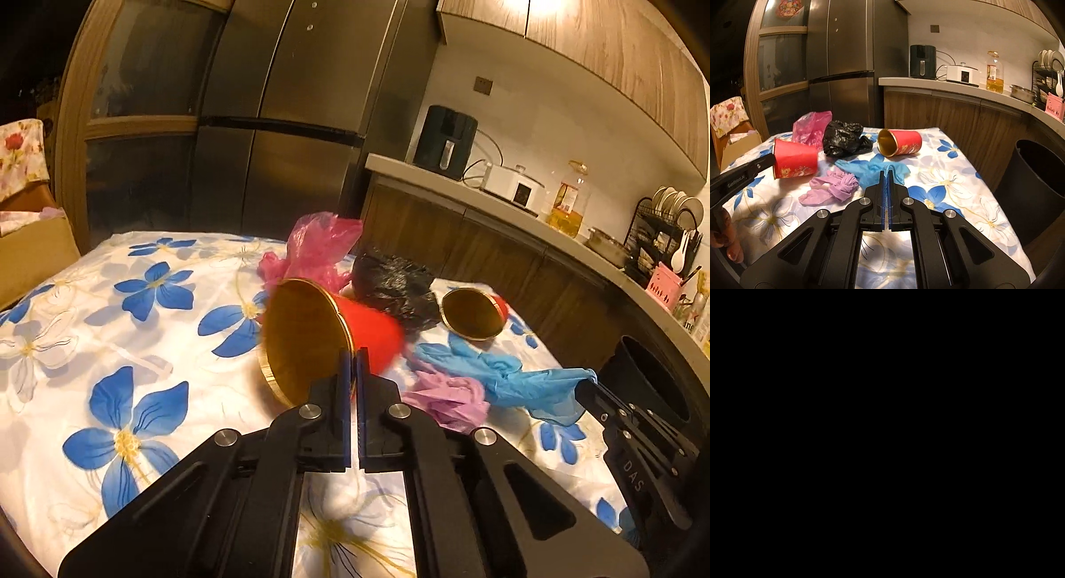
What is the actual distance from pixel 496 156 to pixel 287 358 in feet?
4.431

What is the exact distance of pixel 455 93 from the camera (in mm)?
1021

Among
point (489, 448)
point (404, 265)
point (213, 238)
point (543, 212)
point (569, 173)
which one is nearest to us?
point (489, 448)

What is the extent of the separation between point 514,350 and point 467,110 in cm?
124.3

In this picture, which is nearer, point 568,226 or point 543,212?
point 568,226

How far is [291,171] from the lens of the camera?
2.526ft

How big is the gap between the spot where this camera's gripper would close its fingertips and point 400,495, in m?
0.093

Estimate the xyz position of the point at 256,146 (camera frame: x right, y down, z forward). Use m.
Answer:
(-0.318, -0.477, 0.774)

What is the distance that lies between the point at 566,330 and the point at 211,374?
1043mm

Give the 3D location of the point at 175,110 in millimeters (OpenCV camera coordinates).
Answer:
(-746, -759, 778)

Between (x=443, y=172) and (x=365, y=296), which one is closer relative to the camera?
(x=365, y=296)

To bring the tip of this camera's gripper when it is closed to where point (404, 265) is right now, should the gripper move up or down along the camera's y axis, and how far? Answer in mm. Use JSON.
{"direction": "up", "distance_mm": 61}

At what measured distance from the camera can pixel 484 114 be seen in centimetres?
101.7

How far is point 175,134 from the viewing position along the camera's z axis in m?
0.812

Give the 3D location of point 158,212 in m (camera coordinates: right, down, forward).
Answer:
(-0.855, -0.341, 0.943)

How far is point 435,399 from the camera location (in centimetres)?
17.7

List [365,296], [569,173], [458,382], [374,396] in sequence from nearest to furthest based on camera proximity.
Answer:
[374,396]
[458,382]
[365,296]
[569,173]

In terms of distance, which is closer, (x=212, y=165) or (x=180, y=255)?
(x=180, y=255)

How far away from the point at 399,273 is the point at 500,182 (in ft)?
2.976

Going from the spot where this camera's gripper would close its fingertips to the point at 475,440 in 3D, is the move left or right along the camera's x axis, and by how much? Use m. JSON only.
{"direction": "right", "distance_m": 0.034}

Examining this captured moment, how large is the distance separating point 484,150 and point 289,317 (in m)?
1.331

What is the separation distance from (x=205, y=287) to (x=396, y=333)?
0.195 metres

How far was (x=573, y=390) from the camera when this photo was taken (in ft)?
0.480

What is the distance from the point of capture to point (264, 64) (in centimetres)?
64.2

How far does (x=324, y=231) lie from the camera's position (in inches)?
9.57

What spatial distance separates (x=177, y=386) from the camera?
0.147m

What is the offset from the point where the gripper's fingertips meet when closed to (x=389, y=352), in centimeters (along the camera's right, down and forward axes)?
(2.2, 0.3, 3.5)
